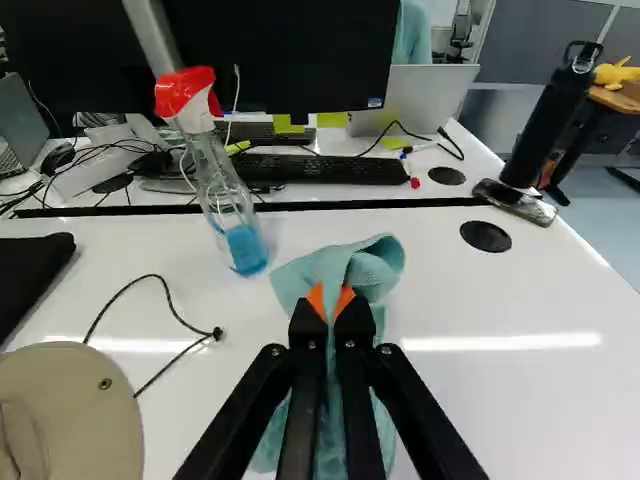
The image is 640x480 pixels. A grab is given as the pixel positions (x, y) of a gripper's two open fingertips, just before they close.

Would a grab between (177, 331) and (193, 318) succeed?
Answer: Yes

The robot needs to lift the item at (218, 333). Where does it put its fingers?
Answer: [[173, 330], [192, 313]]

